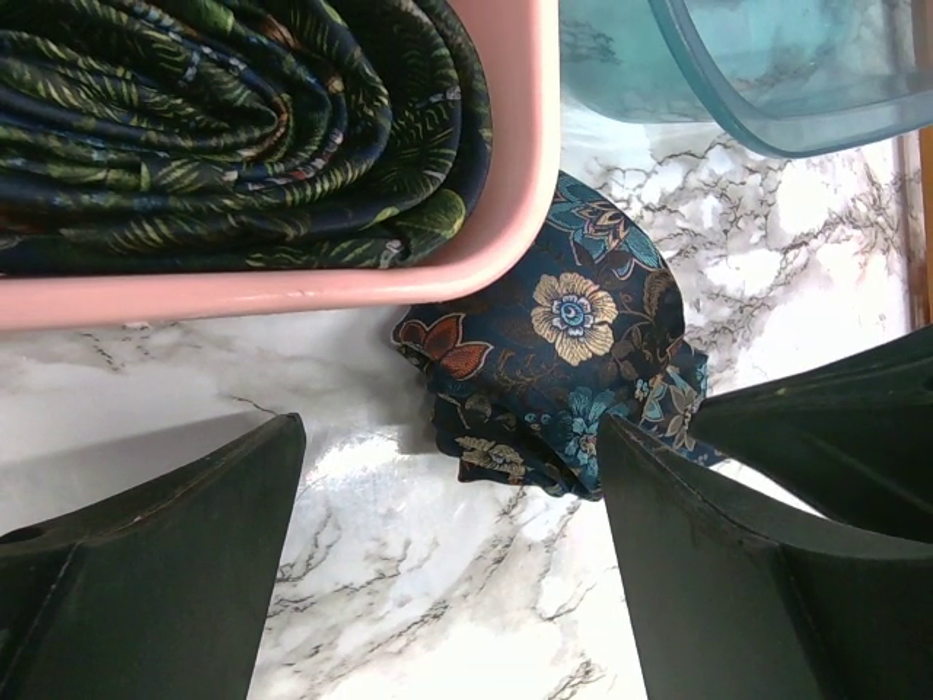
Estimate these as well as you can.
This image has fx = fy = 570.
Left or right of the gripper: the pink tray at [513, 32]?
right
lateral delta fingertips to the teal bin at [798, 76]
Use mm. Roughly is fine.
right: 191 mm
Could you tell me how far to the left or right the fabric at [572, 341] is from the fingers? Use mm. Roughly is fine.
right: 33 mm
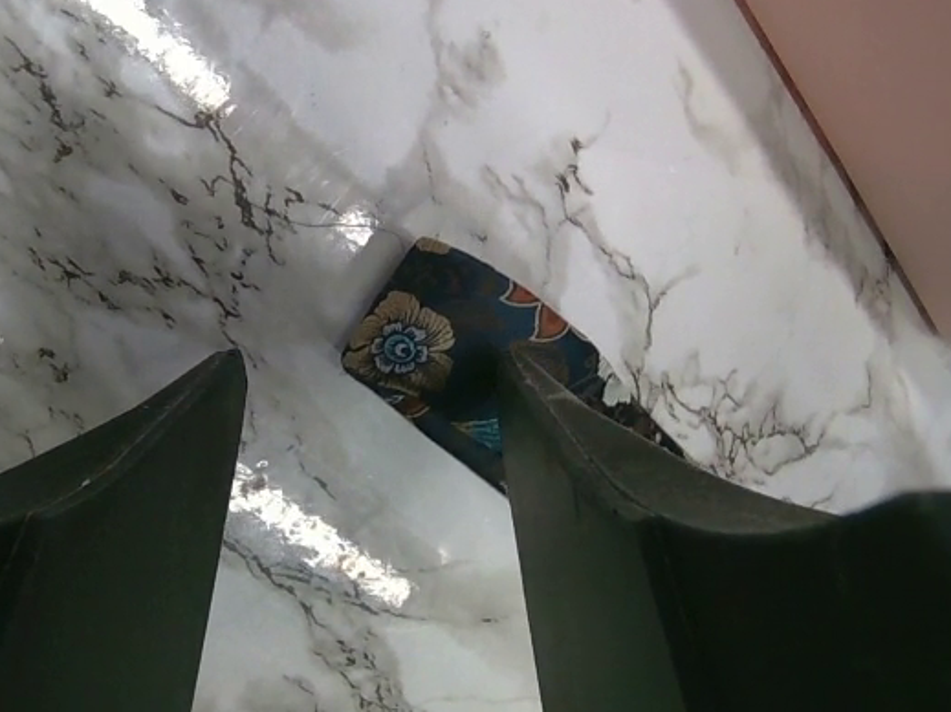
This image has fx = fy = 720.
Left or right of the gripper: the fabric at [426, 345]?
right
